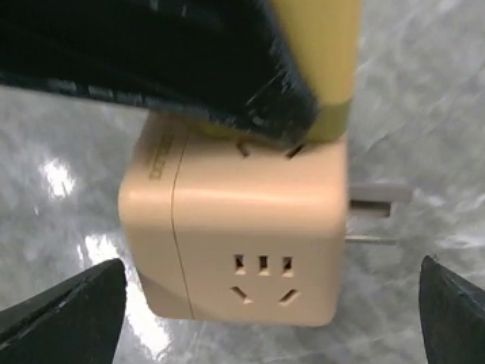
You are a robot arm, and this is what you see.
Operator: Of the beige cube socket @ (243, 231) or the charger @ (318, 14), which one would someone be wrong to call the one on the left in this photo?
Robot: the charger
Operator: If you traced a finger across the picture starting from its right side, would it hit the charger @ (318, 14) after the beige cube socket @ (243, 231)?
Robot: no
